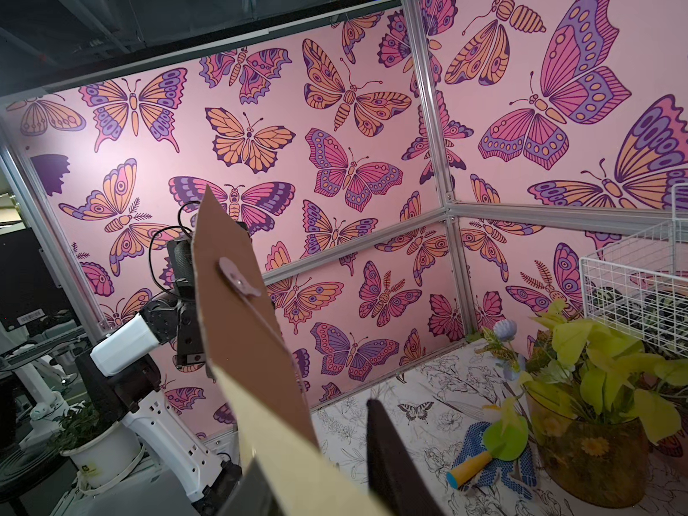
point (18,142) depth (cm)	61.7
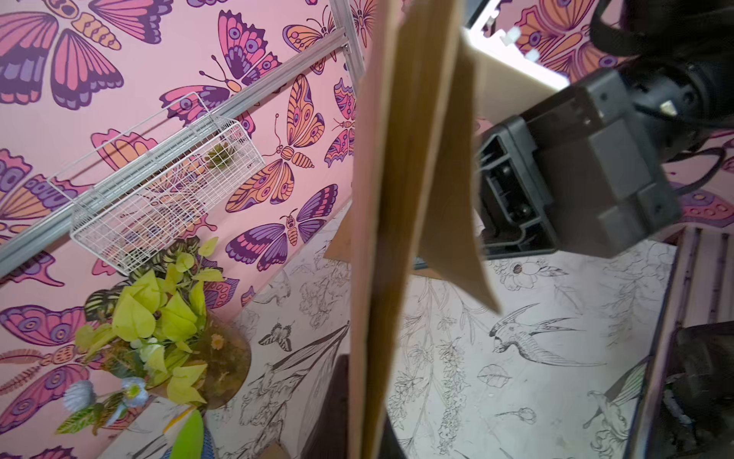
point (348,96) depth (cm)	77.7
